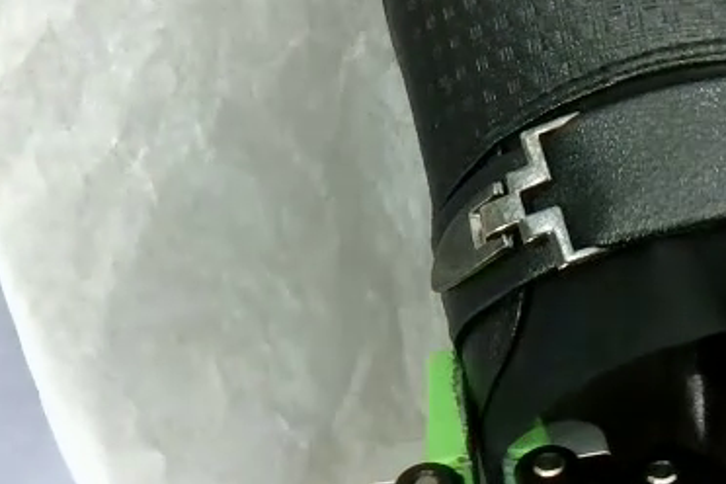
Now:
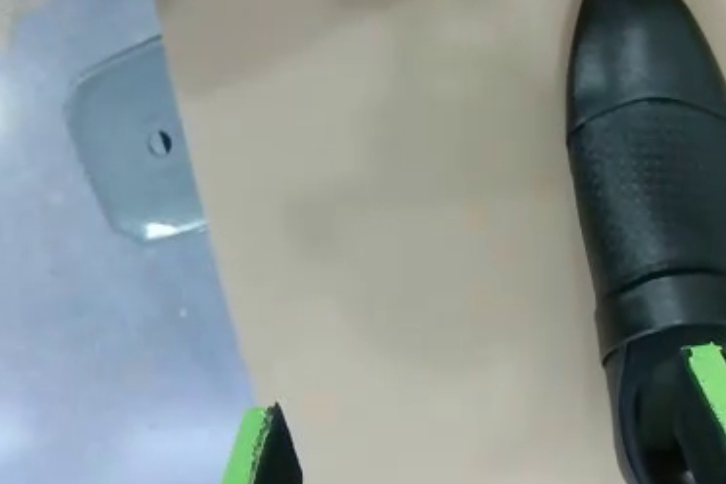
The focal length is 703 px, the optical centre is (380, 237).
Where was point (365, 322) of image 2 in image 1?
out of view
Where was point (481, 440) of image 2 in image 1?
out of view
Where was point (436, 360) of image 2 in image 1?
out of view
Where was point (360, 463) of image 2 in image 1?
out of view
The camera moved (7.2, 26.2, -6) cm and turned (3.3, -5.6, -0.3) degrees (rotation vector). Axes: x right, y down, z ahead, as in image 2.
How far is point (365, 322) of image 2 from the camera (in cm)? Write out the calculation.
Same point in image 1: out of view, so can't triangulate
Estimated depth ~ 39.0 cm
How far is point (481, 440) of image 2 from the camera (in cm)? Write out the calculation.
Same point in image 1: out of view, so can't triangulate
Estimated depth ~ 40.3 cm
